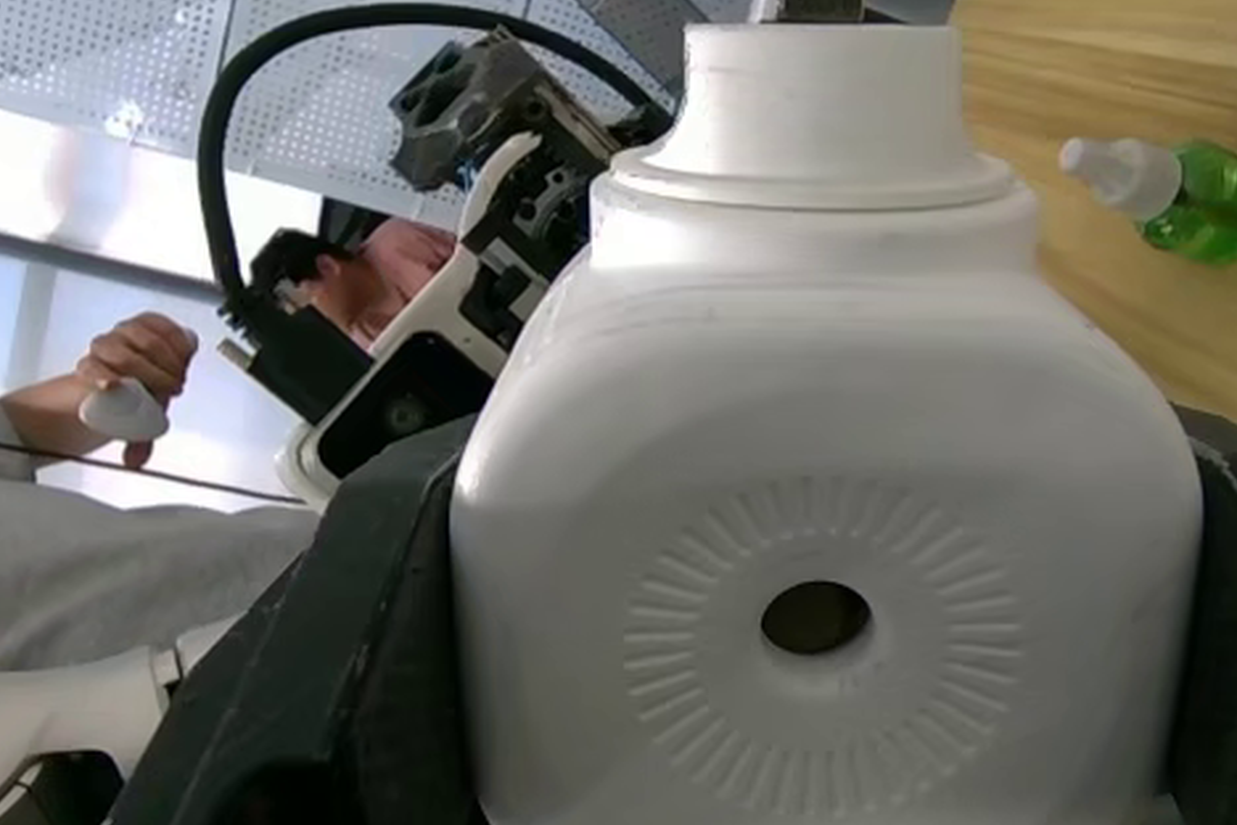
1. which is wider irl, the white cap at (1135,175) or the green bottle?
the green bottle
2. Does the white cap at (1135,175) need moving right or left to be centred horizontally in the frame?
left
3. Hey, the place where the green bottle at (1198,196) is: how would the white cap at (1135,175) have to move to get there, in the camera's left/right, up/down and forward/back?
2.6 centimetres right, 0.6 centimetres down, 0.8 centimetres forward
